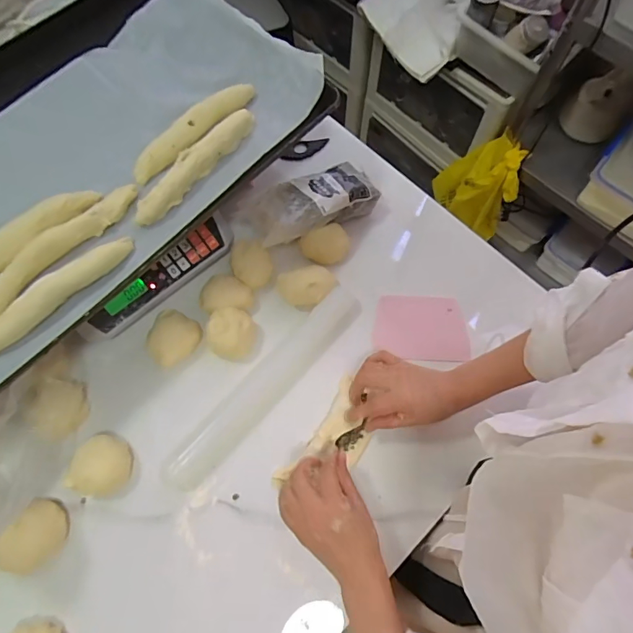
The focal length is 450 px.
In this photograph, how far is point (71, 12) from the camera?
64.5 cm

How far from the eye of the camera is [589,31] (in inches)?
33.31

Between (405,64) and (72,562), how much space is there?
4.075 ft

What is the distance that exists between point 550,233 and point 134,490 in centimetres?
138.1

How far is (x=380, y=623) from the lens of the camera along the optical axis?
37.8 centimetres

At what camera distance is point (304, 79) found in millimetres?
601

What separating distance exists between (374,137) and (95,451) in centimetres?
142.1

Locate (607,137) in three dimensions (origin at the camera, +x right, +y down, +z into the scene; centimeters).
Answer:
(77.5, -47.8, 119.2)

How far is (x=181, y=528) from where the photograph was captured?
51.0 centimetres

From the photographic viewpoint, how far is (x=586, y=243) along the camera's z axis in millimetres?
1350

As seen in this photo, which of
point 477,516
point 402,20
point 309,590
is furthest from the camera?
point 402,20

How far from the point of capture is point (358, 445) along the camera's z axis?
0.543 metres

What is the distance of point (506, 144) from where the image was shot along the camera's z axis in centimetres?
117.4

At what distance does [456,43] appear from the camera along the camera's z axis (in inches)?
43.95

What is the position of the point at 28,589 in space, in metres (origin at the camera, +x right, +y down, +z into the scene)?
(-0.313, 0.296, 0.484)

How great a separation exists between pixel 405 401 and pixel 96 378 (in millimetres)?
389

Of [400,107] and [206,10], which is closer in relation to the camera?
[206,10]

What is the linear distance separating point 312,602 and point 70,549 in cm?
27.6

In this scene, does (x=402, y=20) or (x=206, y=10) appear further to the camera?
(x=402, y=20)

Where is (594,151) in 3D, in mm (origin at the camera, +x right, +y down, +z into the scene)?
(741, -439, 1189)

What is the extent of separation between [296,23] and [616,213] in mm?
1205

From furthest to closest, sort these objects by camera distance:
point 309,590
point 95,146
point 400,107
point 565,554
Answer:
point 400,107 → point 95,146 → point 309,590 → point 565,554

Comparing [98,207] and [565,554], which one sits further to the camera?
[98,207]
